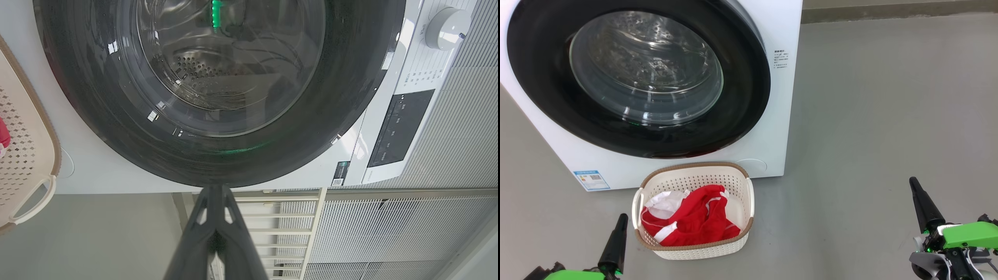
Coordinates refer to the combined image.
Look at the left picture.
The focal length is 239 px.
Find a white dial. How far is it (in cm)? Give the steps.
Position in the image: (444, 27)
Edges: (440, 50), (454, 8)
Span in pixels = √((454 - 440)² + (50 - 8)²) = 44 px
Real span ≈ 5.3 cm
Depth = focal length × real span / span in pixels = 239 × 5.3 / 44 = 28.8 cm
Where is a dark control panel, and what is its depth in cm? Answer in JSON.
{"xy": [398, 129], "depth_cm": 38.0}
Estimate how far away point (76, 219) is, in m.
0.706
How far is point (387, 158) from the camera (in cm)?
41.1
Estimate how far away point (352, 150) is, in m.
0.410
